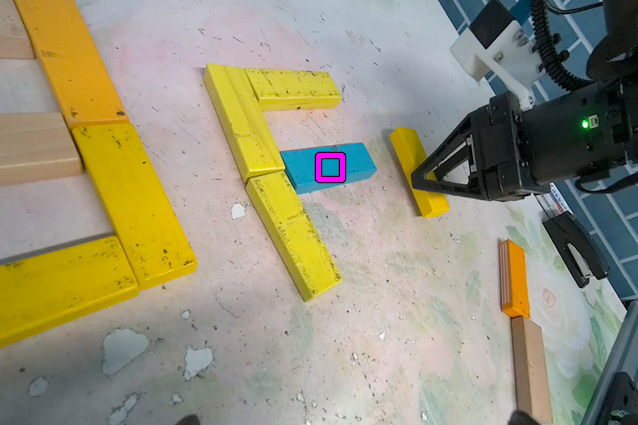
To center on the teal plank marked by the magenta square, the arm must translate left.
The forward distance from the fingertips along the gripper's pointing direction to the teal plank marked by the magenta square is 19.2cm.
